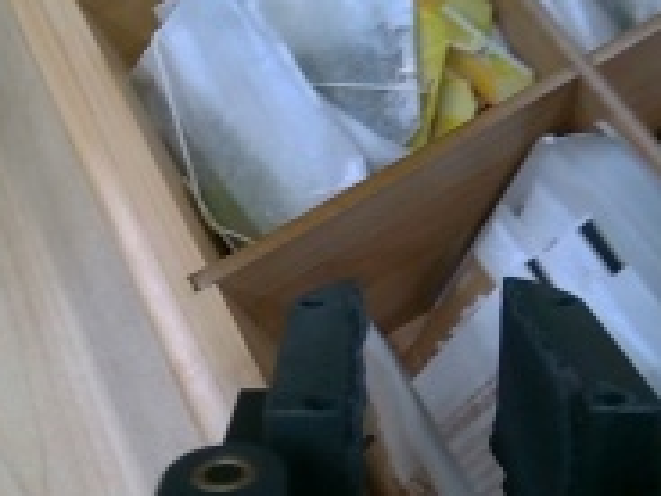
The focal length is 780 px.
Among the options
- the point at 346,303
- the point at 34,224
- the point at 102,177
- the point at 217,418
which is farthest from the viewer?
the point at 34,224

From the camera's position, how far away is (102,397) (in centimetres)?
20.1

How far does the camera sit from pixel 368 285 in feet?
0.479

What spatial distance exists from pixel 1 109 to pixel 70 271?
6.3 centimetres

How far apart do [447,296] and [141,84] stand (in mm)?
74

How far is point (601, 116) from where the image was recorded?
0.406 ft

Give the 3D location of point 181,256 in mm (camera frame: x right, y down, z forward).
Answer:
(-24, 2, 127)

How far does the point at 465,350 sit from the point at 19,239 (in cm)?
14.1

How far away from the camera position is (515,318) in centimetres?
9.1

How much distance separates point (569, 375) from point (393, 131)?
0.079 m

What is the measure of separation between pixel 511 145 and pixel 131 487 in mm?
125

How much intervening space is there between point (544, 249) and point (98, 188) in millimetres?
77

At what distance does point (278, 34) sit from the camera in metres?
0.151

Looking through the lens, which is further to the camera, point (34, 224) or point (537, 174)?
point (34, 224)

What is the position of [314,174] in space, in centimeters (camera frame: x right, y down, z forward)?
(-0.3, -1.3, 14.0)

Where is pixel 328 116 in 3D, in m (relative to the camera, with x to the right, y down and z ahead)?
(0.000, -0.023, 0.142)

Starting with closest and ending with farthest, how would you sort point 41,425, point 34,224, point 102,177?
1. point 102,177
2. point 41,425
3. point 34,224

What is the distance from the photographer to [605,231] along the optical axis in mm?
125

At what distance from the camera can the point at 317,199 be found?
0.462ft

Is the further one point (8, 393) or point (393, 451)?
point (8, 393)

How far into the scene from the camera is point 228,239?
0.148 meters

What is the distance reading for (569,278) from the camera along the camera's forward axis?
128 mm
